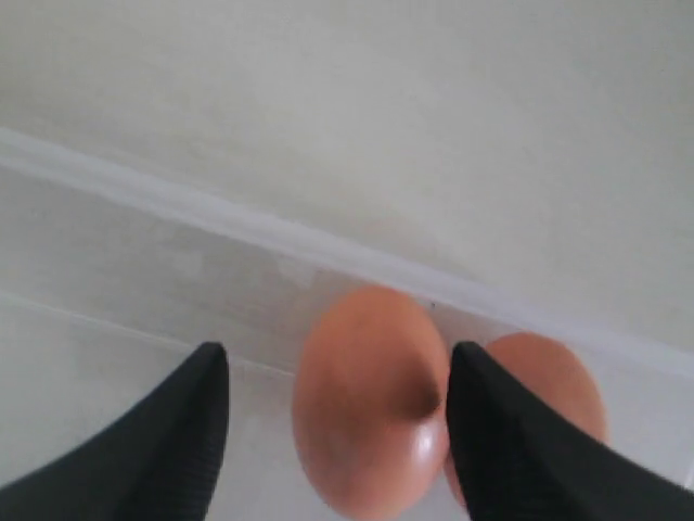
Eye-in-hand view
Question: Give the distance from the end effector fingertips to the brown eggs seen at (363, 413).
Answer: 1.0 centimeters

